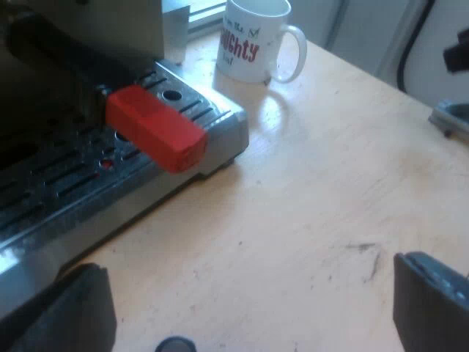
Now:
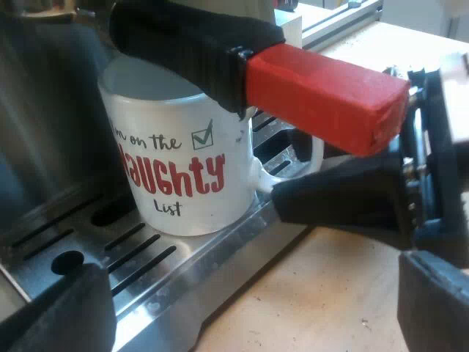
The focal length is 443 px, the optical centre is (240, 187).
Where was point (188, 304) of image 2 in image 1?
[51, 251]
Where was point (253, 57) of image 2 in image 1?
[112, 94]
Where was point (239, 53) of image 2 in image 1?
[102, 91]
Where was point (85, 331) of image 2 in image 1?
on the gripper
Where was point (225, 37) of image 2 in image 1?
[94, 73]
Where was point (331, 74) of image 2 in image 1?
[160, 119]
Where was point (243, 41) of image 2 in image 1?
[108, 78]
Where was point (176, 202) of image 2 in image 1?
moved
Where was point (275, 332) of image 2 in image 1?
[124, 277]
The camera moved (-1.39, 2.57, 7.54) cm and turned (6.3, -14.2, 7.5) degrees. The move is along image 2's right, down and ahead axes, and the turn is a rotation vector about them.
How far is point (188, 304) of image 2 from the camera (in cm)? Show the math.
Match in image 1: (51, 251)
Lens distortion: small
Without the rotation = (51, 251) rotated by (-6.3, 14.2, -7.5) degrees = (180, 312)
Shift in x = 180 − 188 = -8 px, too small to triangulate
Estimated depth ≈ 25.1 cm
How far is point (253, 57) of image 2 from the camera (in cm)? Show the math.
Match in image 1: (112, 94)
Lens distortion: small
Without the rotation = (112, 94) rotated by (-6.3, 14.2, -7.5) degrees = (219, 156)
Shift in y = 156 − 57 = 99 px
Pixels from centre = 156 − 187 = -31 px
Depth = (focal length × move down − pixels from centre × move ahead) / shift = (443 × 2.57 − (-31) × 7.54) / 99 = (1138.51 − (-233.74)) / 99 = 1372.25 / 99 = 13.9 cm
